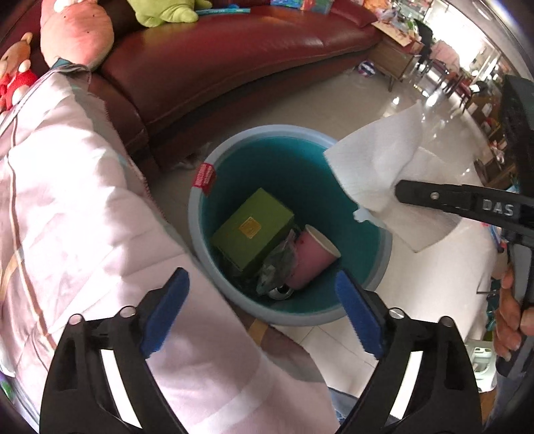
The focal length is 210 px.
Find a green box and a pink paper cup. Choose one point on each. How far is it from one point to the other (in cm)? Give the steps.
Green box: at (262, 222), depth ≈ 25.9 cm
Pink paper cup: at (316, 250), depth ≈ 27.7 cm
Gap in the image plane ≈ 8.5 cm
Depth gap = 27.7 - 25.9 = 1.8 cm
Straight-line distance = √(gap in the image plane² + depth gap²) = √(8.5² + 1.8²) = 8.7 cm
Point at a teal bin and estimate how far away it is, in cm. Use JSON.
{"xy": [282, 160], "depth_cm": 28.7}
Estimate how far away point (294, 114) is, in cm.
88.1
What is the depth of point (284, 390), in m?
0.10
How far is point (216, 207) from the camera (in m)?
0.24
